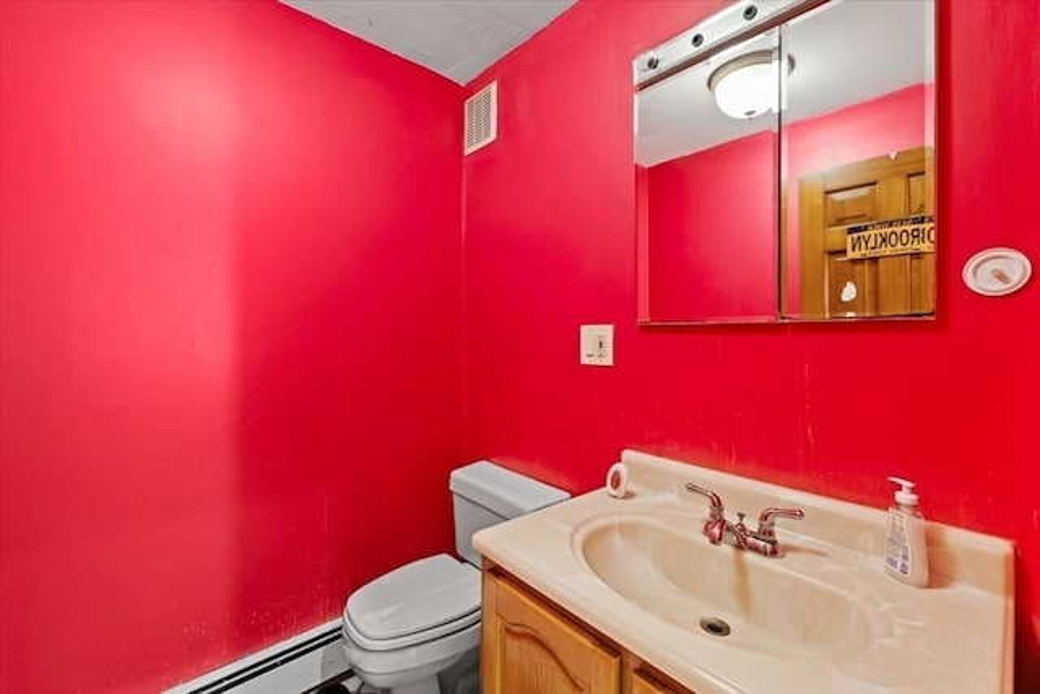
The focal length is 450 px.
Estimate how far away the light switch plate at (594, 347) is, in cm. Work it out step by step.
Endpoints: (596, 324), (596, 366)
Real span ≈ 12.1 cm
Span in the image = 366 − 324 = 42 px
Distance = focal length × real span / span in the image = 450 × 12.1 / 42 = 129.6 cm
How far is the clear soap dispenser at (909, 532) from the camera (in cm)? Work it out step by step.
Endpoints: (906, 479), (906, 584)
Real span ≈ 17.3 cm
Span in the image = 584 − 479 = 105 px
Distance = focal length × real span / span in the image = 450 × 17.3 / 105 = 74.1 cm
